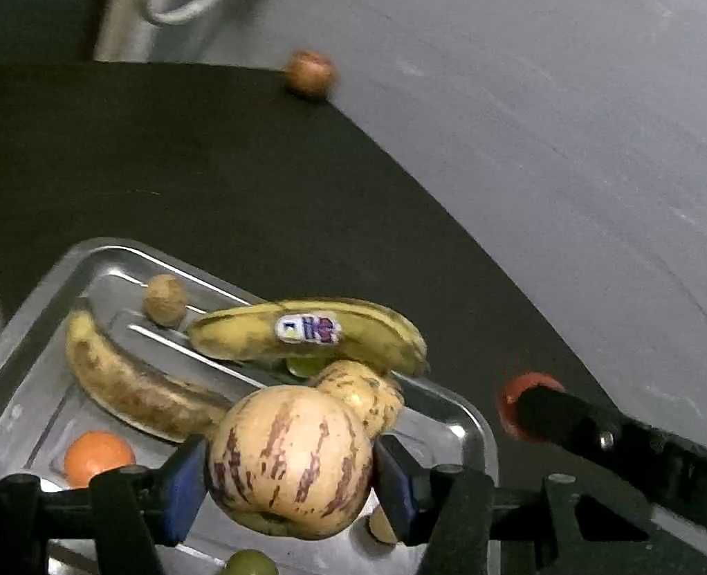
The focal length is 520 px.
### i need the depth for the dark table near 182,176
15.4 inches

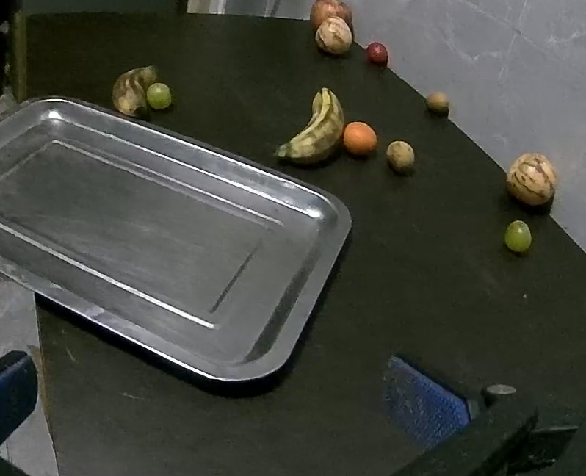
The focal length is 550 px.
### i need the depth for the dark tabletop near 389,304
14.8 inches

